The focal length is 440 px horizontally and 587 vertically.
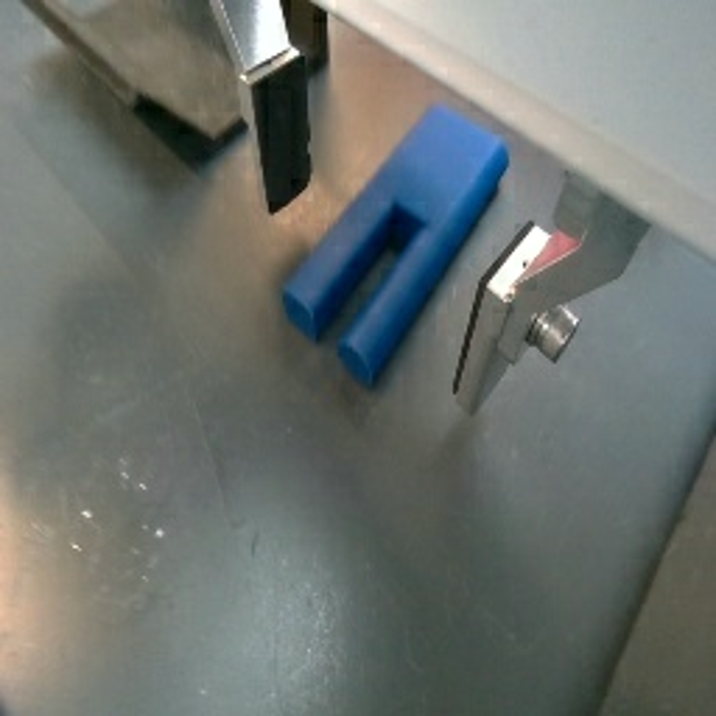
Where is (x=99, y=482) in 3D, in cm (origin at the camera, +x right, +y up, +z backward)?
(-8.0, -3.0, -13.8)

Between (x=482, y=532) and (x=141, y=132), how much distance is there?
0.662 ft

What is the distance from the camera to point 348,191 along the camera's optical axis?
191mm

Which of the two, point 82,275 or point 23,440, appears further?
point 82,275

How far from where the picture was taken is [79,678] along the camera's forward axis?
0.116 meters

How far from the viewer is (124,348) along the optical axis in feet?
0.521

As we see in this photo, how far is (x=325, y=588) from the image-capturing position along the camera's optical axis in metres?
0.124

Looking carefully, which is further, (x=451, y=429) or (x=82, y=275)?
(x=82, y=275)

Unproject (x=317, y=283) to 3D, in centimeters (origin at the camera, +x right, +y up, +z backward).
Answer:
(-1.1, 1.9, -15.1)

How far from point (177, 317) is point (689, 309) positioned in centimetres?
19.3

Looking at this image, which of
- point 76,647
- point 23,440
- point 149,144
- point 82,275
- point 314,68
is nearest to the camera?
point 76,647

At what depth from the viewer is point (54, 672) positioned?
11.6 centimetres

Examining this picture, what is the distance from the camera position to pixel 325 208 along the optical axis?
187mm

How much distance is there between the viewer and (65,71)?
0.232 m

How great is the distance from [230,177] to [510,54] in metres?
0.151

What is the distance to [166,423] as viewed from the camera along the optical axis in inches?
5.76

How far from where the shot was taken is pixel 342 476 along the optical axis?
0.138 metres

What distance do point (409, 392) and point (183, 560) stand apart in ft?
0.267

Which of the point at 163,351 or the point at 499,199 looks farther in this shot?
the point at 499,199

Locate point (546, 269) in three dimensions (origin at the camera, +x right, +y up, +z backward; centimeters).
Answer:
(4.3, 1.5, -9.5)

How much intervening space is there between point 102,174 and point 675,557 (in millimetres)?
240

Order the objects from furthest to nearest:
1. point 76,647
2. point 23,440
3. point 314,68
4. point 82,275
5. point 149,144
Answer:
point 314,68, point 149,144, point 82,275, point 23,440, point 76,647

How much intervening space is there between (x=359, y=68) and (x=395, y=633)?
20.4cm
